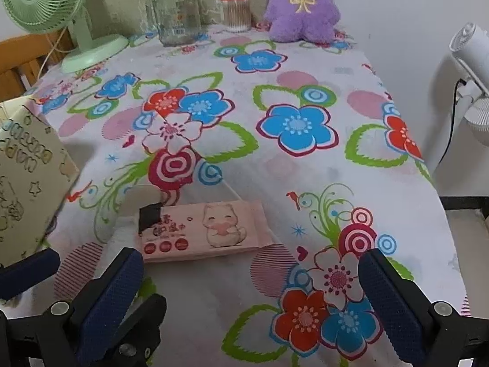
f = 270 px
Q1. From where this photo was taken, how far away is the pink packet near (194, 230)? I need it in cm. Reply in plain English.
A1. The pink packet near (194, 230) appears at a camera distance of 17.4 cm.

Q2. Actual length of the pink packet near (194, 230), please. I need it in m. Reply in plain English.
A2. The true length of the pink packet near (194, 230), not its pixel size, is 0.090 m.

